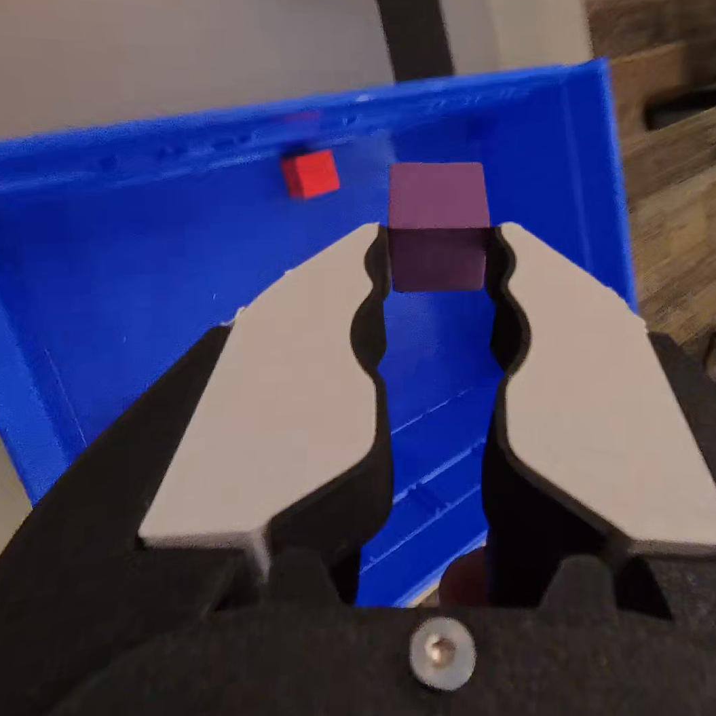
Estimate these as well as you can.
How far back from the lens is point x=635, y=17?
=> roughly 136.8 cm
Next, the distance between the open blue bin @ x=125, y=259 and the small red cube @ x=309, y=172.
=> roughly 9.4 cm
Quick check: how far is point x=168, y=440 from the purple cube @ x=437, y=224?
=> roughly 7.8 cm
Give the depth of the open blue bin @ x=125, y=259 relative to the camera.
=> roughly 26.6 cm
I need to know which is nearer the camera, the purple cube @ x=437, y=224 or the small red cube @ x=309, y=172.
=> the purple cube
Is point x=168, y=440 less than 20 cm away from where the picture was taken? Yes or no?
=> yes
